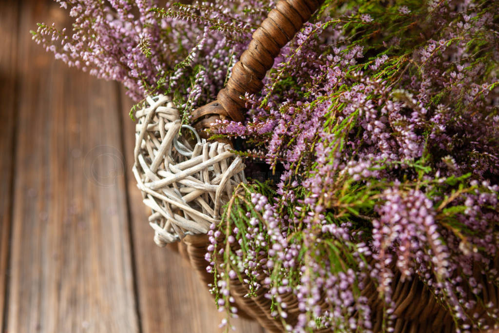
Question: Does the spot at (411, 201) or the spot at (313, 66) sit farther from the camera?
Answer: spot at (313, 66)

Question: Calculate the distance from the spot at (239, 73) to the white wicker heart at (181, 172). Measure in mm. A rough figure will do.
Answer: 76

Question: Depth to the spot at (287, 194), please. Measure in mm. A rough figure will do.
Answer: 331

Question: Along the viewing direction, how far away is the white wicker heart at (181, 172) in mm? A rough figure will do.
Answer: 346

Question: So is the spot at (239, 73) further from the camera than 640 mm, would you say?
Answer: No

